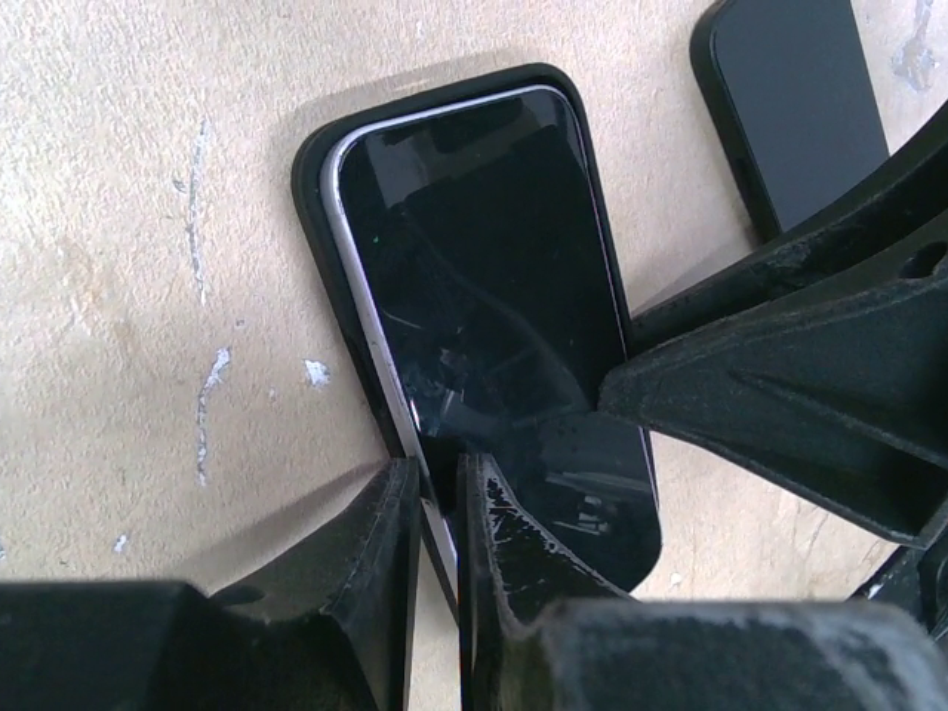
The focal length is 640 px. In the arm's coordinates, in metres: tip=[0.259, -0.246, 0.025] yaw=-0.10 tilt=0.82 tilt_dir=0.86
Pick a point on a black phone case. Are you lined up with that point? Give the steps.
Black phone case: pixel (529, 74)
Going straight down, the gripper lands at: (408, 447)
Offset right in the image ≈ 0.025 m
Offset up in the image ≈ 0.090 m
Image right, in the arm's axes = (cos(yaw), sin(yaw)) = (cos(-0.10), sin(-0.10)) = (0.995, -0.100)
Image up, in the arm's axes = (-sin(yaw), cos(yaw)) = (0.100, 0.995)
Move = offset right × image right + offset up × image up = 0.025 × (0.995, -0.100) + 0.090 × (0.100, 0.995) = (0.034, 0.087) m
Goal = tip + move = (0.259, -0.246) + (0.034, 0.087) = (0.293, -0.159) m
Distance to move = √(0.034² + 0.087²) = 0.093 m
Lined up (within 0.02 m)? 0.093 ≥ 0.02, so no
